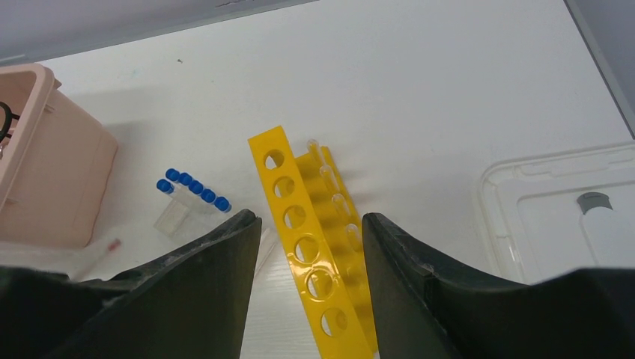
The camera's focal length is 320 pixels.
Determine whether the lid at pixel x=556, y=198 must be displaced right or left in the image frame to align with the gripper.
Answer:
left
Does the yellow holed rack at pixel x=316, y=217 lie more than 300 mm away from the gripper's fingertips in a direct line? (yes/no)
Answer:
no
